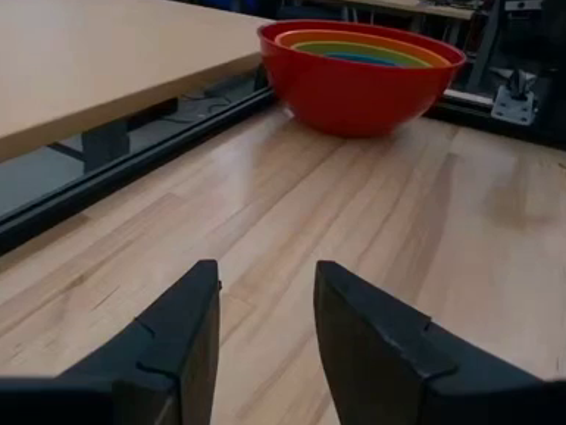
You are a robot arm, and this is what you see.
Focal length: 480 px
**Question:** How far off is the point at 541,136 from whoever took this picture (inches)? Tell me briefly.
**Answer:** The point at 541,136 sits 26.8 inches from the camera.

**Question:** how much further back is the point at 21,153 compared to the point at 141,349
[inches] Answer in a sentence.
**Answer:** The additional distance from the camera to the point at 21,153, beyond the point at 141,349, is 14.8 inches.

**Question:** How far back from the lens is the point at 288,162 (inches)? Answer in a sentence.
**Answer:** Measured from the camera, the point at 288,162 is 21.0 inches away.

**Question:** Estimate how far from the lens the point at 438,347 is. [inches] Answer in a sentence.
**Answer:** Measured from the camera, the point at 438,347 is 2.8 inches away.

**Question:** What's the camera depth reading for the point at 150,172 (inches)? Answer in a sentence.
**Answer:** The z-distance from the camera to the point at 150,172 is 18.5 inches.

